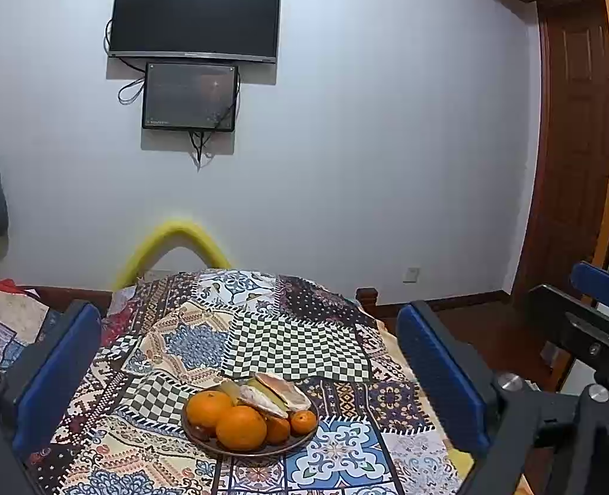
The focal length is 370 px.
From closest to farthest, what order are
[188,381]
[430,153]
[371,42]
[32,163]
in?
1. [188,381]
2. [32,163]
3. [371,42]
4. [430,153]

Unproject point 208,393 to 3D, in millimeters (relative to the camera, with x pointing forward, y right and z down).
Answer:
(462, -124, 204)

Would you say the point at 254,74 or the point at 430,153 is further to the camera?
the point at 430,153

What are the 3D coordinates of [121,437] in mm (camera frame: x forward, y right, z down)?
(381, -221, 254)

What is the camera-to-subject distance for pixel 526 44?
5.880ft

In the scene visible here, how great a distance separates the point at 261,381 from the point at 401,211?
4.908ft

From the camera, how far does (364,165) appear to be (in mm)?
1724

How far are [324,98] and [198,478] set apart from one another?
1.55 metres

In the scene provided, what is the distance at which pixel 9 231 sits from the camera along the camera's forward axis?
4.388ft

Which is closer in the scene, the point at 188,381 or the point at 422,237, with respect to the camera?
the point at 188,381

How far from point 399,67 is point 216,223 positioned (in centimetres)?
118.1

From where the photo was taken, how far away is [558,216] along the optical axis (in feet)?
5.94

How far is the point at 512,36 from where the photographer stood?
1.74 m

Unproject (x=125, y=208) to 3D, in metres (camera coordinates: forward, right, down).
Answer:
(1.479, -0.793, -0.159)

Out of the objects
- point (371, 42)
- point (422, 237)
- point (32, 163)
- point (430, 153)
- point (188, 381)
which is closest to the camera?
point (188, 381)

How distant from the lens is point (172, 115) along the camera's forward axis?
1350 mm

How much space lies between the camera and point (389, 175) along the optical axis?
1778 mm

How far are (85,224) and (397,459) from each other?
1.56 m

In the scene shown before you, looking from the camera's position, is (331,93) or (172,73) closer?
(172,73)

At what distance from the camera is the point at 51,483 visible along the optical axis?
0.28 m

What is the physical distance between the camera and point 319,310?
85.1 cm

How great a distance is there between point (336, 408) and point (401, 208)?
4.836 feet

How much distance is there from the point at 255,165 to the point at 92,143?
0.74 m
